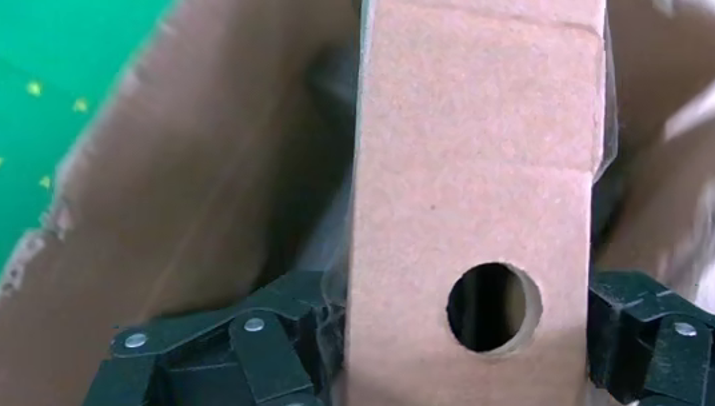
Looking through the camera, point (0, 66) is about 58.0 cm away.
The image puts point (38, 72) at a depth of 57.3 cm.
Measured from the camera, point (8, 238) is 56.0 cm away.
